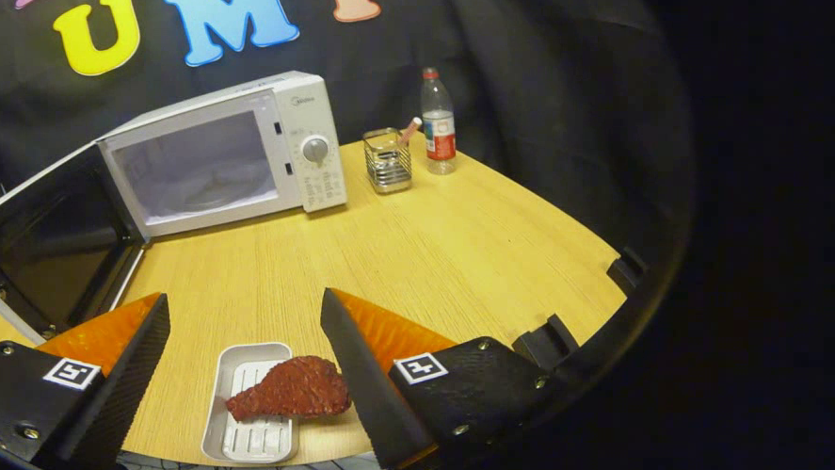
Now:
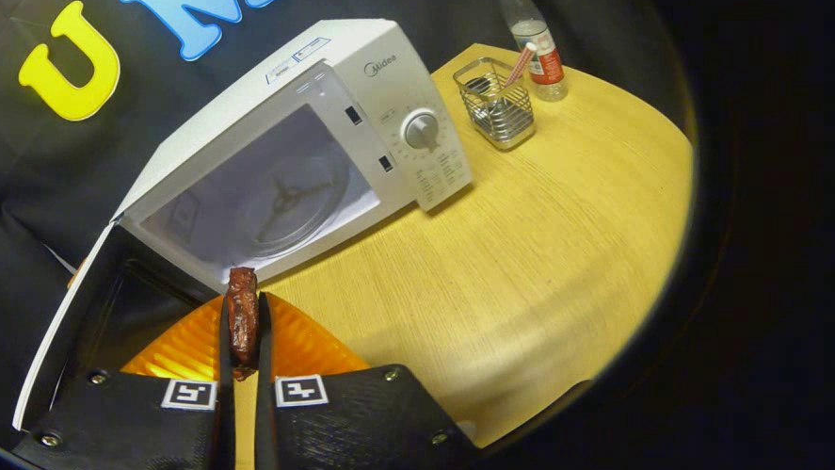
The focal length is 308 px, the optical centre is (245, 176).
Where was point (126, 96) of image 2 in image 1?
[130, 71]
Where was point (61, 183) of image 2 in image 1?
[39, 121]
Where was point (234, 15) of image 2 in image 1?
[238, 45]
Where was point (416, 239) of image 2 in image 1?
[295, 232]
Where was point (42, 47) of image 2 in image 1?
[87, 7]
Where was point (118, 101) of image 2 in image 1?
[121, 72]
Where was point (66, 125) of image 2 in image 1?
[70, 74]
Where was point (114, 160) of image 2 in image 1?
[92, 119]
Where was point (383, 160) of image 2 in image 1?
[287, 166]
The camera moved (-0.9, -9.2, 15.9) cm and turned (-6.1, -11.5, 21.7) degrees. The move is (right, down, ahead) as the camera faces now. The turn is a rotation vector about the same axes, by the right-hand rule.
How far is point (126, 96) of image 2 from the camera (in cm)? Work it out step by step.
Same point in image 1: (130, 71)
Lens distortion: too large to triangulate
Depth ≈ 71.0 cm
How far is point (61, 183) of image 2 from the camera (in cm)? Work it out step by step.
Same point in image 1: (39, 121)
Lens distortion: too large to triangulate
Depth ≈ 80.8 cm
